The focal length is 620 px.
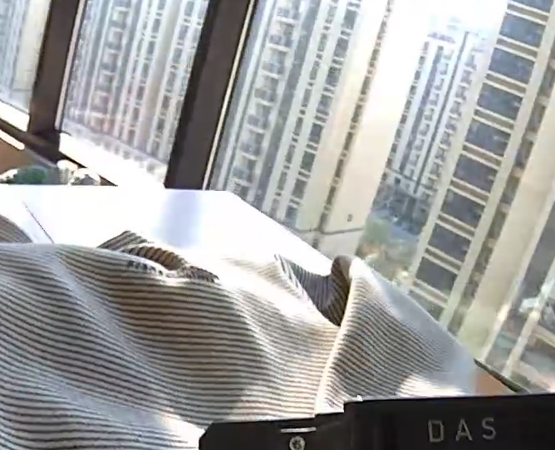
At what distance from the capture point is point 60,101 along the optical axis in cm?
177.3

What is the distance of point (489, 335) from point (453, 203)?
0.250 metres

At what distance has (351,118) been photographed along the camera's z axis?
4.053 feet

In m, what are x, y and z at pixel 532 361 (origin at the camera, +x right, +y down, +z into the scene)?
(0.467, 0.234, 1.047)

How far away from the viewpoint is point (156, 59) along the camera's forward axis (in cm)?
151.7

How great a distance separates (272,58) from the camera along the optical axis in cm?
133.2

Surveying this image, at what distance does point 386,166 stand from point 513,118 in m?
0.271

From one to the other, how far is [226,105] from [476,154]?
0.581 metres

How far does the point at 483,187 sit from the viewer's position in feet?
3.570

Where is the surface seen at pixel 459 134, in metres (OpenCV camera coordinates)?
(0.334, -0.173, 1.106)

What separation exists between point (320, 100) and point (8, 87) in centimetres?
121.4

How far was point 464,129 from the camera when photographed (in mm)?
1100

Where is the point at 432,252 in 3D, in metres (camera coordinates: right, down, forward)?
(0.294, 0.048, 1.157)

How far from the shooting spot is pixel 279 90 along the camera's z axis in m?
1.328

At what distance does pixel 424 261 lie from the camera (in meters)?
1.170

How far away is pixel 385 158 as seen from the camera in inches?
47.25

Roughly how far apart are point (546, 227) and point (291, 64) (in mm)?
621
